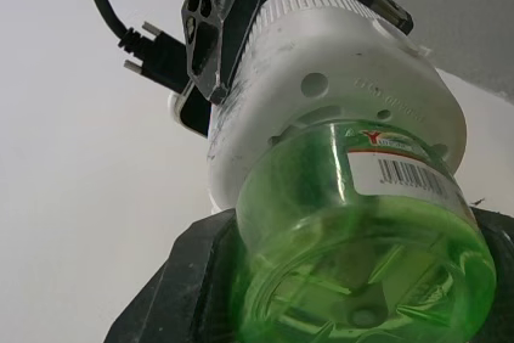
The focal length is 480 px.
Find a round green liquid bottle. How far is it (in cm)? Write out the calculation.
Position in the image: (365, 281)
Opposite edges: (244, 246), (493, 262)
Size in the image = sqrt((493 - 244)^2 + (262 - 246)^2) = 250 px
Actual size ≈ 3.8 cm
Distance from the camera = focal length * actual size / size in the image = 480 * 3.8 / 250 = 7.3 cm
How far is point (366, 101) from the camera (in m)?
0.100
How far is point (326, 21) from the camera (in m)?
0.098
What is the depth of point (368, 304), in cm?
7.7
